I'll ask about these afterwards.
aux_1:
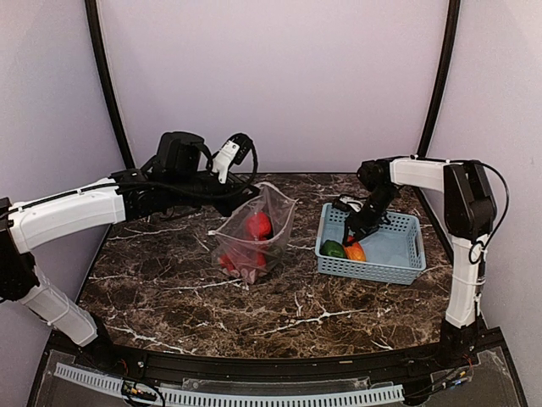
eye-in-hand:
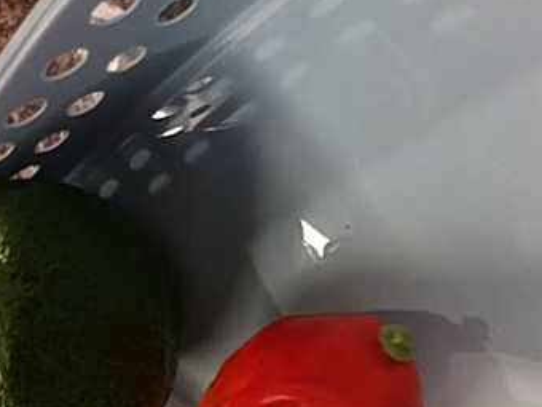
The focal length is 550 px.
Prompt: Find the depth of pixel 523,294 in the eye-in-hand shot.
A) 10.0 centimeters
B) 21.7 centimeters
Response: A

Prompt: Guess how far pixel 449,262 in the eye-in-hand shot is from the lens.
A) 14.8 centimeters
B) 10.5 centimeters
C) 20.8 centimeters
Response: B

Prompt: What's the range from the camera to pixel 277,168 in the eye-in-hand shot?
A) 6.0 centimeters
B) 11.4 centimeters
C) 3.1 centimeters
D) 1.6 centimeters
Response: B

